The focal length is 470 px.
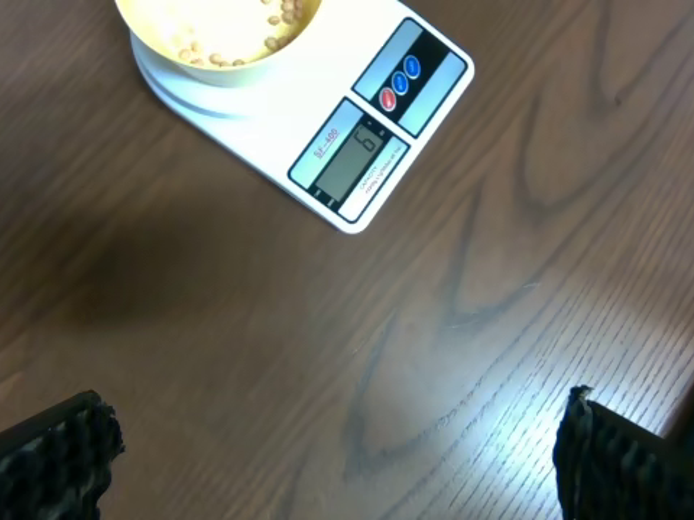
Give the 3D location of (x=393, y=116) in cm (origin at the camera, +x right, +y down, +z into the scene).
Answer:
(3.1, -9.7, 31.7)

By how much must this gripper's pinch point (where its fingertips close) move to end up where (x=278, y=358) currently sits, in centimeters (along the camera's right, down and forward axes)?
(-4.3, 3.2, 21.5)

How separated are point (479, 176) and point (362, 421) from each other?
0.19 metres

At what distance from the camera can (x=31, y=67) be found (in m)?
0.33

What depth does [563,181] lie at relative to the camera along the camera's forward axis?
13.22 inches

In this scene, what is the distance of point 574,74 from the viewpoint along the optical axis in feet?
1.14

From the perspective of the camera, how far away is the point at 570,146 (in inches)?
13.36

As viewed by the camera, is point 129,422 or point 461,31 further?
point 461,31

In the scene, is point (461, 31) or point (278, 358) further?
point (461, 31)

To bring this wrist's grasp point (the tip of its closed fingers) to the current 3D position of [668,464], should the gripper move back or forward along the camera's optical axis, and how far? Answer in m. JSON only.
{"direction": "back", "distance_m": 0.026}

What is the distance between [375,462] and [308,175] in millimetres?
192

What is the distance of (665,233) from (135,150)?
37.9 centimetres

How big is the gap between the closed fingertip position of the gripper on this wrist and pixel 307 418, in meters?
0.22

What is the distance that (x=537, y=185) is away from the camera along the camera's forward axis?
33.4cm

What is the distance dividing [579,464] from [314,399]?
0.23 metres

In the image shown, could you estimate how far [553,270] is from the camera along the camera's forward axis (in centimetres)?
32.7

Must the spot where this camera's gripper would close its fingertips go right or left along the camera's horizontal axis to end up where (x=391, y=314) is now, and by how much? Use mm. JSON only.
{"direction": "right", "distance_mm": 32}

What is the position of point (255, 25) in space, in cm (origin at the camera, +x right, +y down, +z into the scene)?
(-5.7, -14.4, 28.6)

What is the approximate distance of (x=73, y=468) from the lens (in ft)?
0.28

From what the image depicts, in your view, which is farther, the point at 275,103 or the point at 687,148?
the point at 687,148

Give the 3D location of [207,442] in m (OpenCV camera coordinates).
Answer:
(-0.091, 0.118, 0.302)

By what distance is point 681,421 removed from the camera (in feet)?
1.04

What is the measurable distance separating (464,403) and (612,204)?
176mm

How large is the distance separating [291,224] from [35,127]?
0.629 ft

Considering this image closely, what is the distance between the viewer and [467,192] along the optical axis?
1.087 ft
